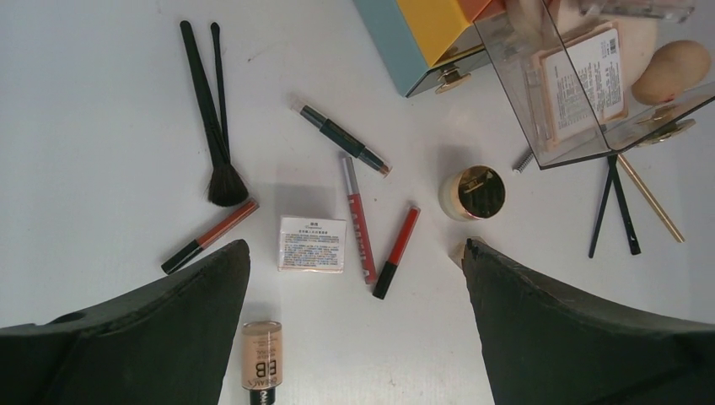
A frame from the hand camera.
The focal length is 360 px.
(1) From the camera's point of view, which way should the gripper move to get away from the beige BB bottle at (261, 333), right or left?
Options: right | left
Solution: right
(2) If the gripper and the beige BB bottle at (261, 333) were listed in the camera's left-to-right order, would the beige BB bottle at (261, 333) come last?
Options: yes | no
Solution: no
